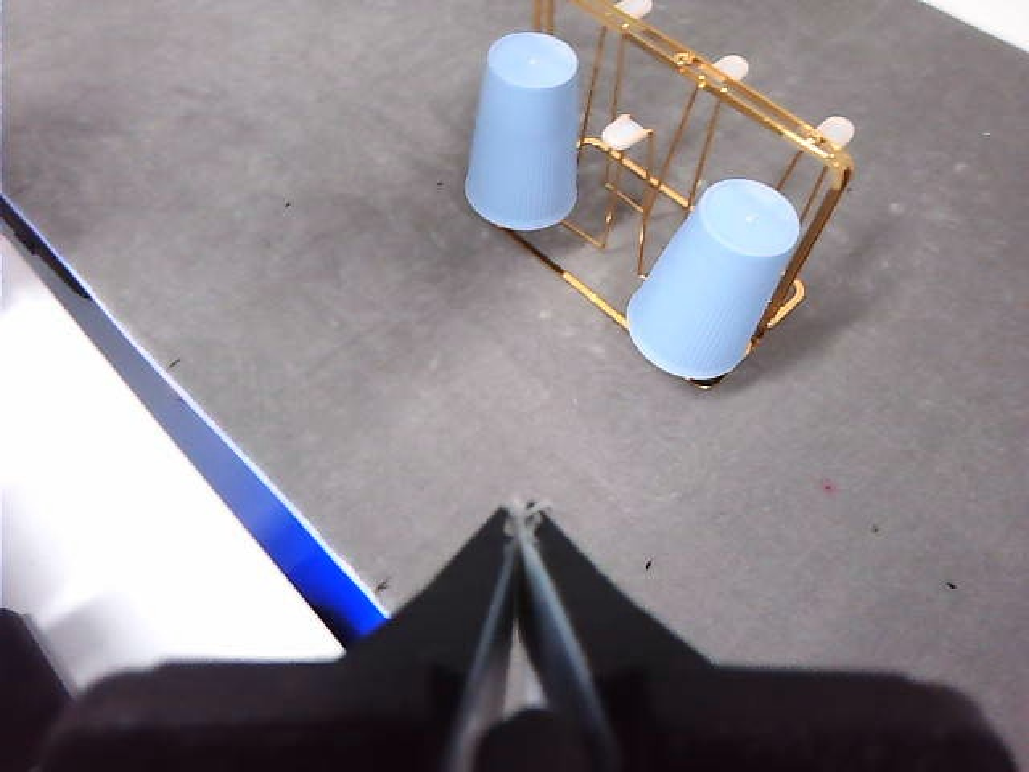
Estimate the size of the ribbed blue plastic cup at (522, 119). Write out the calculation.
True size ≈ 12.2 cm
Edge pixels: (520, 229), (524, 33)
Size in pixels = √((524 − 520)² + (229 − 33)²) = 196 px
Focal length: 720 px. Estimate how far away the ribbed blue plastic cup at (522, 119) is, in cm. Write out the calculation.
Distance = focal length × true size ÷ size in pixels = 720 × 12.2 ÷ 196 = 44.8 cm
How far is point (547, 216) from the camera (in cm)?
50.6
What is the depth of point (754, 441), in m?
0.490
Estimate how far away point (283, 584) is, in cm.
43.8
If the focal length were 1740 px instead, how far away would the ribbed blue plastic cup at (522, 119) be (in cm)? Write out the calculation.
Distance = focal length × true size ÷ size in pixels = 1740 × 12.2 ÷ 196 = 108.3 cm
